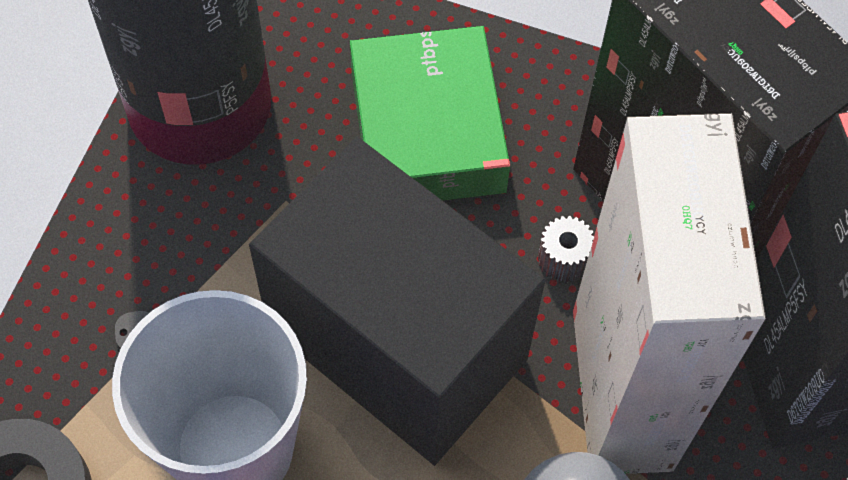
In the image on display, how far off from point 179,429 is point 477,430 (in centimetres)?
14.0

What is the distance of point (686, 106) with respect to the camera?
2.007 feet

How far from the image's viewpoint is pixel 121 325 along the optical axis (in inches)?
27.72

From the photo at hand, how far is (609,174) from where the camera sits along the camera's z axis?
715mm

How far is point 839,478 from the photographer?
26.80 inches

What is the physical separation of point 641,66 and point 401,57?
0.519ft

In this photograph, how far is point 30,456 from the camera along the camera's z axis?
66.1cm

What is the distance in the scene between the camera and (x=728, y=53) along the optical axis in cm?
58.8

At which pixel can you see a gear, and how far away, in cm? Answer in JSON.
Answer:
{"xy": [565, 249], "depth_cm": 70.4}

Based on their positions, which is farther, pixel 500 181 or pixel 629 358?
pixel 500 181

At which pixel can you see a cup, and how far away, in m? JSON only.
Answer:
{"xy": [212, 388], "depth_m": 0.678}

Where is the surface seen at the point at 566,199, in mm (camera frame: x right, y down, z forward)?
(73, -21, 741)

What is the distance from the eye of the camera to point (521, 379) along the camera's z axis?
0.699 m

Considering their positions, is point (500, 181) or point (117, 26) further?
point (500, 181)

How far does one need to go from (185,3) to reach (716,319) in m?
0.267

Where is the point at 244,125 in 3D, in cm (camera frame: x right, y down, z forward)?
(-9.1, -5.8, 73.3)

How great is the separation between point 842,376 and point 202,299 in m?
0.268

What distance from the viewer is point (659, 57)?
60.6cm

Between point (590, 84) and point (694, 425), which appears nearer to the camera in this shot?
point (694, 425)
